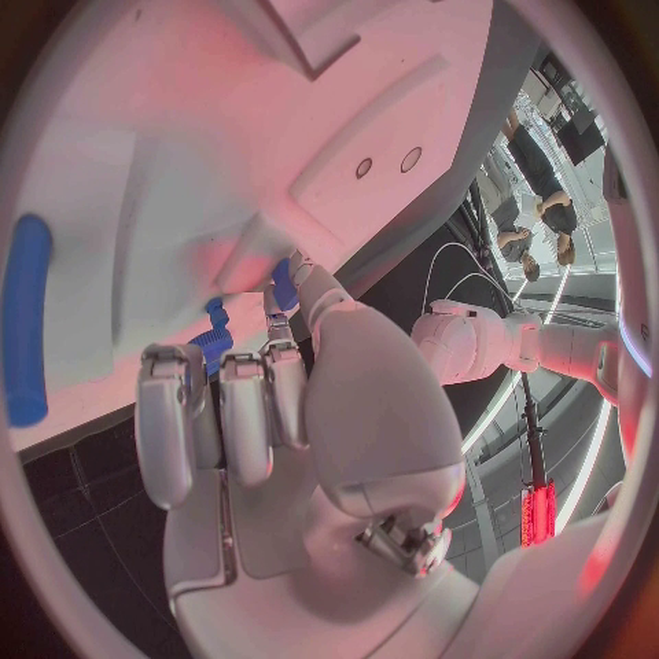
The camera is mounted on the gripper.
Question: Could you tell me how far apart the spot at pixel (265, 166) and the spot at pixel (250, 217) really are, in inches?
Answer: 1.0 in.

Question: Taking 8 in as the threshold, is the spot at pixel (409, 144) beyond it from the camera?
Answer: No.

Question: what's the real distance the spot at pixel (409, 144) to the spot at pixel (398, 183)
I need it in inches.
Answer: 1.6 in.

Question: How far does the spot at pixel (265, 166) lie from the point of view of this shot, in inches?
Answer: 2.7 in.

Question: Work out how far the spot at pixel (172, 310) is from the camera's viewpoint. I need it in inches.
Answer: 3.8 in.

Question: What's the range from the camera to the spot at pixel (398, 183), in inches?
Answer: 5.3 in.

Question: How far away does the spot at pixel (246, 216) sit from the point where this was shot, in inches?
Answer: 3.4 in.

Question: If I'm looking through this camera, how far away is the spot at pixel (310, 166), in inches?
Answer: 3.2 in.

